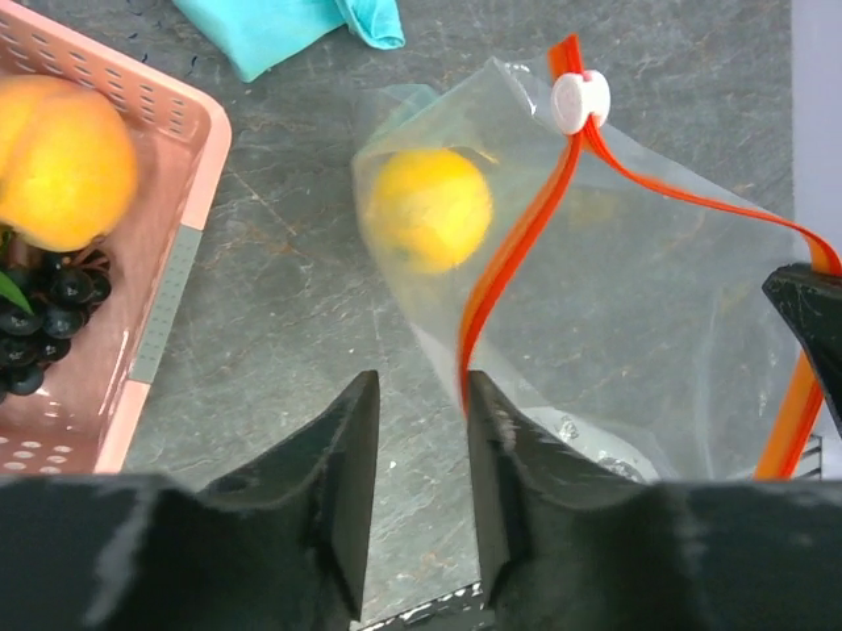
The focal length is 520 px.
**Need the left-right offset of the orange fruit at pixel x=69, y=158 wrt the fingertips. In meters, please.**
Left by 0.160 meters.

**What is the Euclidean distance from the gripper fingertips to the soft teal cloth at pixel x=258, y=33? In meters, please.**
Around 0.267 meters.

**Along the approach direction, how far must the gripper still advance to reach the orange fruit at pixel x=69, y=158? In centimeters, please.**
Around 12.2 centimeters.

